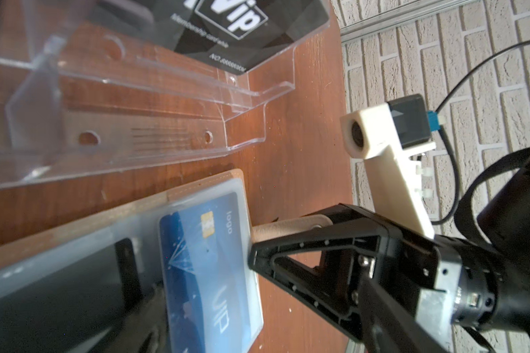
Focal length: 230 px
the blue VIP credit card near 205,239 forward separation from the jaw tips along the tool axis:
2.3 centimetres.
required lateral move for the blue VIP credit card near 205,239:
Left.
